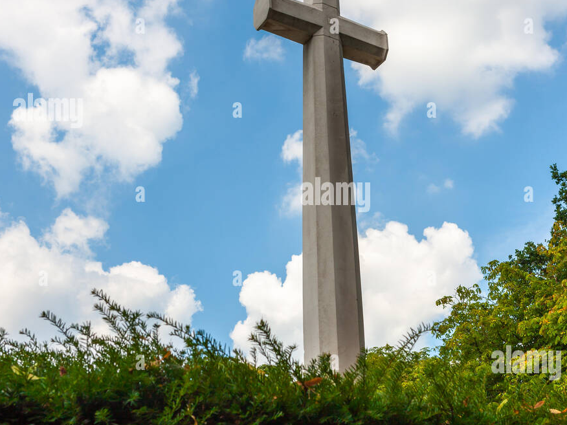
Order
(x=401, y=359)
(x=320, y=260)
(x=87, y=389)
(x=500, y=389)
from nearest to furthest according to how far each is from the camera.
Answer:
1. (x=87, y=389)
2. (x=401, y=359)
3. (x=500, y=389)
4. (x=320, y=260)

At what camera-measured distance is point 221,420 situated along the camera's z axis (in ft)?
8.64

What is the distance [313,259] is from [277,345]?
3.19 m

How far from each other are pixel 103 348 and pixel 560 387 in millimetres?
2986

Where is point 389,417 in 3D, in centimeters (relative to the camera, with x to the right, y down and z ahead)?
(47, 90, 280)

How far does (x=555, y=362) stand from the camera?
40.3 ft

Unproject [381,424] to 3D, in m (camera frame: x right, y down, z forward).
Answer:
(0.43, 0.92, 2.78)

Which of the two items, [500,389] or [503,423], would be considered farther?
[500,389]

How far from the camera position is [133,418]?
2562mm

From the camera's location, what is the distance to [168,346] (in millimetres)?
2956

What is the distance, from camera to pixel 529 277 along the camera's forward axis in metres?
17.6

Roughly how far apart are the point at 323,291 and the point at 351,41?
298cm

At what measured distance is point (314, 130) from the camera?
660 cm

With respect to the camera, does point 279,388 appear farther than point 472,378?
No

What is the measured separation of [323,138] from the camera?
21.3ft

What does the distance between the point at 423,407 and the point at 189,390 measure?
3.71ft

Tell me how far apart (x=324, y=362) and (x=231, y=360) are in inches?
16.7

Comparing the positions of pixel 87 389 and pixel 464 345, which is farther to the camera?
pixel 464 345

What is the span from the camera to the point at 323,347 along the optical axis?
19.2 feet

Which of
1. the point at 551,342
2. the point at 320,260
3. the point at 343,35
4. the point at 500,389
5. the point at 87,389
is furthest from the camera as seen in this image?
the point at 551,342

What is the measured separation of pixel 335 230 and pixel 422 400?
10.4 ft

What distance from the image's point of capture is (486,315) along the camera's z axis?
58.9 feet

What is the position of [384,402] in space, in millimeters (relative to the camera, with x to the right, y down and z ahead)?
(465, 875, 2938)
